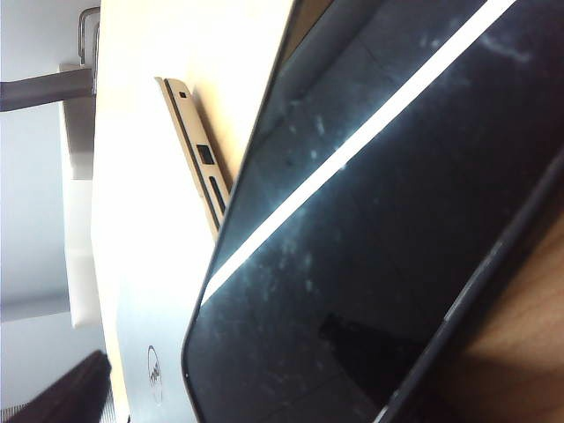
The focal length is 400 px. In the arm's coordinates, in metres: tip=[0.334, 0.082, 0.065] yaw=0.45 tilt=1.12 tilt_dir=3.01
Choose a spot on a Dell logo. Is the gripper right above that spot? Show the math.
Dell logo: pixel (153, 367)
Going straight down, the gripper lands at: (304, 354)
Gap right in the picture ≈ -0.176 m
Gap up in the picture ≈ -0.070 m
Picture right, in the arm's axes = (cos(yaw), sin(yaw)) = (cos(0.45), sin(0.45)) = (0.900, 0.435)
Picture up, in the arm's axes = (-sin(yaw), cos(yaw)) = (-0.435, 0.900)
Move = gap right × picture right + gap up × picture up = -0.176 × (0.900, 0.435) + (-0.070) × (-0.435, 0.900) = (-0.128, -0.140) m
Target = tip + move = (0.334, 0.082) + (-0.128, -0.140) = (0.206, -0.058) m
Length of the move = √((-0.128)² + (-0.140)²) = 0.190 m
Lined up (within 0.02 m)? 0.190 ≥ 0.02, so no
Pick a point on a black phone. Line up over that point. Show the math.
Black phone: pixel (402, 167)
Going straight down, the gripper lands at: (304, 354)
Gap right in the picture ≈ 0.024 m
Gap up in the picture ≈ 0.047 m
Picture right, in the arm's axes = (cos(yaw), sin(yaw)) = (cos(0.45), sin(0.45)) = (0.900, 0.435)
Picture up, in the arm's axes = (-sin(yaw), cos(yaw)) = (-0.435, 0.900)
Move = gap right × picture right + gap up × picture up = 0.024 × (0.900, 0.435) + 0.047 × (-0.435, 0.900) = (0.001, 0.053) m
Target = tip + move = (0.334, 0.082) + (0.001, 0.053) = (0.335, 0.135) m
Length of the move = √(0.001² + 0.053²) = 0.053 m
Lined up already (within 0.02 m)? 0.053 ≥ 0.02, so no
